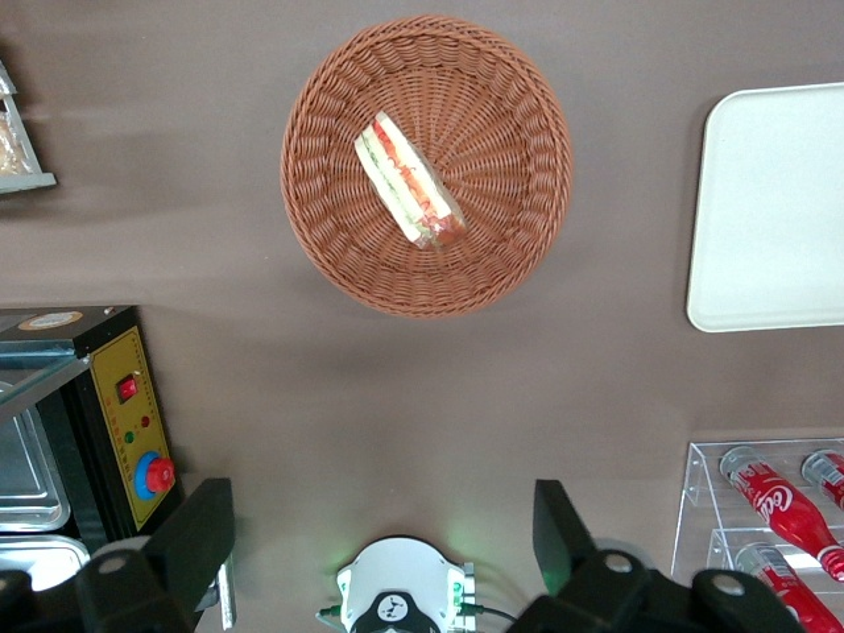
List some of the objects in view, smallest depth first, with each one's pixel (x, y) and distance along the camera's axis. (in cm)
wrapped sandwich: [408, 186], 47.2 cm
brown wicker basket: [496, 133], 53.7 cm
red soda bottle: [781, 505], 57.5 cm
white rectangular tray: [768, 249], 58.2 cm
red soda bottle: [762, 561], 62.0 cm
clear plastic bin: [715, 521], 71.4 cm

